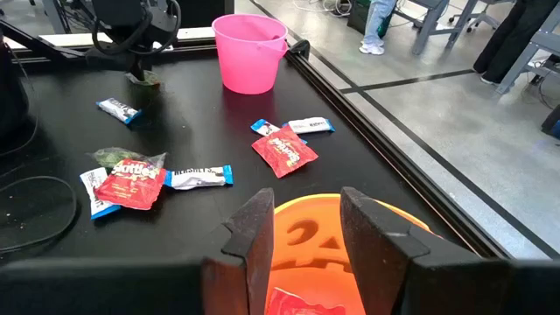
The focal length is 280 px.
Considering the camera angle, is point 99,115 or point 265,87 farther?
point 265,87

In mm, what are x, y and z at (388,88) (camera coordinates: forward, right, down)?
(2512, 970, -583)

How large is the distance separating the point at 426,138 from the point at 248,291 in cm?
223.2

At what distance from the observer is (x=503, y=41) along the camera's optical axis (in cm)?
263.9

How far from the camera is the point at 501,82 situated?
9.004ft

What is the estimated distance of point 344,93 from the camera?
2.359 meters

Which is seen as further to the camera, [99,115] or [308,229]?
[99,115]

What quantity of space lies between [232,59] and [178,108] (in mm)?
136

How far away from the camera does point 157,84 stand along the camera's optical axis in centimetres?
57.8

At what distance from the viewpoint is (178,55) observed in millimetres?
679

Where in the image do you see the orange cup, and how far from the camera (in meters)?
[305,232], 0.253 meters

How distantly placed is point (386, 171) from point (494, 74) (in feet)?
10.276

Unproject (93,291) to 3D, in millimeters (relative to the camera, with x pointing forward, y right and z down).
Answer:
(35, -23, 17)

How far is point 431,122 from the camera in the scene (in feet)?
7.174

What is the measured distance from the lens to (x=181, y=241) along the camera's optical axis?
335 mm

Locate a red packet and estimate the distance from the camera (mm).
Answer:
(301, 301), 290 mm

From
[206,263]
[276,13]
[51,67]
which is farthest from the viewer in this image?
[276,13]

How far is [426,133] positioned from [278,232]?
215.0cm

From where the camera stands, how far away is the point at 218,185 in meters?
0.402
